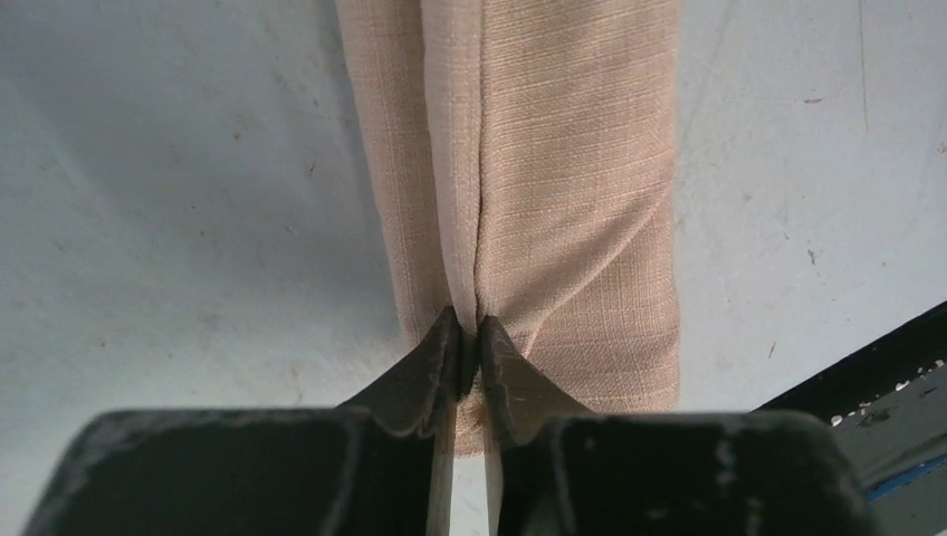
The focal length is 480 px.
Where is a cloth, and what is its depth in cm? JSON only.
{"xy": [514, 89], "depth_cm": 12.5}
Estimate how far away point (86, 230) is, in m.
0.124
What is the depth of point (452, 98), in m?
0.115
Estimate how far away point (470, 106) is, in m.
0.118
